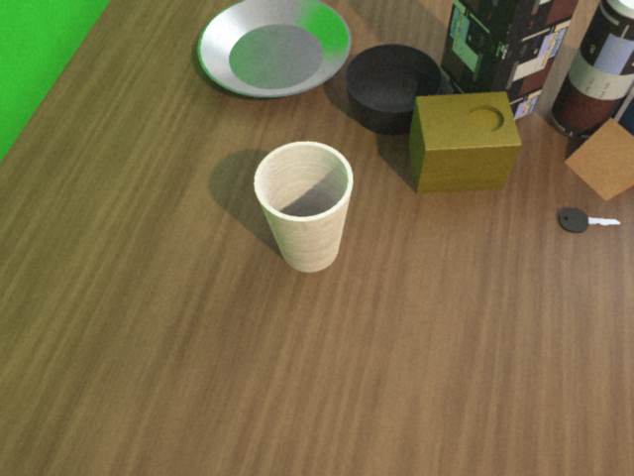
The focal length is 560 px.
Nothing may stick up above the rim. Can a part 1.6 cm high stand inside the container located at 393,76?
Yes.
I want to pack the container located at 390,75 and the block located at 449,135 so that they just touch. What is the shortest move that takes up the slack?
0.6 cm.
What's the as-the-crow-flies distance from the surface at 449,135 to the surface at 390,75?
14.1 cm.
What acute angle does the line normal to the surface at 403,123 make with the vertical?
80 deg.
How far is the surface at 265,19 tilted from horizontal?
34 deg.
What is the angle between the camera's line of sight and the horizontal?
59 deg.
